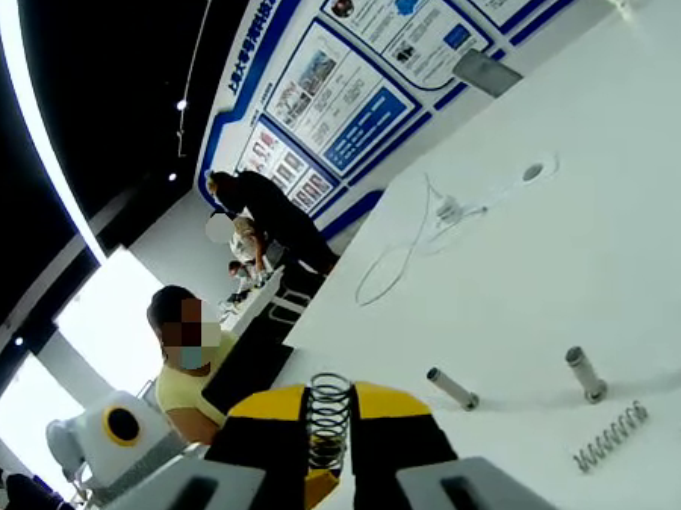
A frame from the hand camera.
The z-distance from the camera to the surface at (500, 170) is 20.3 in.
The z-distance from the camera to the surface at (332, 185) is 127.6 in.
The z-distance from the camera to the surface at (274, 282) is 90.1 in.
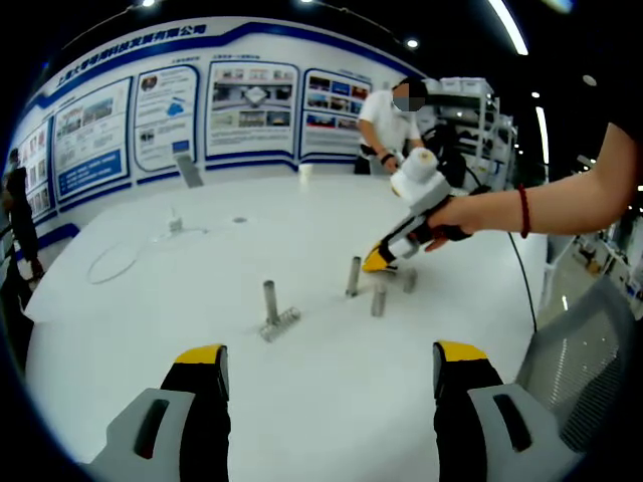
The z-distance from the camera to the surface at (311, 113) is 81.3 in.
The z-distance from the camera to the surface at (426, 291) is 11.8 in.
The z-distance from the camera to the surface at (397, 176) is 10.3 in.
